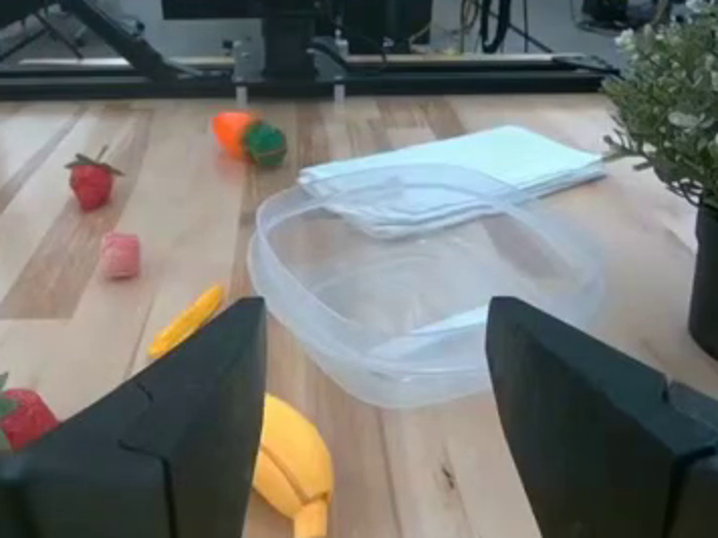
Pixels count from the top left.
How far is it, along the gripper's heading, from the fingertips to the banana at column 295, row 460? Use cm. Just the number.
10.3
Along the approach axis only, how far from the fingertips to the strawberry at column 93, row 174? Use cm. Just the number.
36.6
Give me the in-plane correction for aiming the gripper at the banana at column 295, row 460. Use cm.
left by 1.8, down by 11.9
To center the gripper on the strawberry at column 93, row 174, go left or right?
left
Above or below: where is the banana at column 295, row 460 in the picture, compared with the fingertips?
below
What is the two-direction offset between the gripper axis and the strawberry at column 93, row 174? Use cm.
left by 17.5, down by 8.7
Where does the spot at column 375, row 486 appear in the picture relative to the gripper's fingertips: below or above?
below
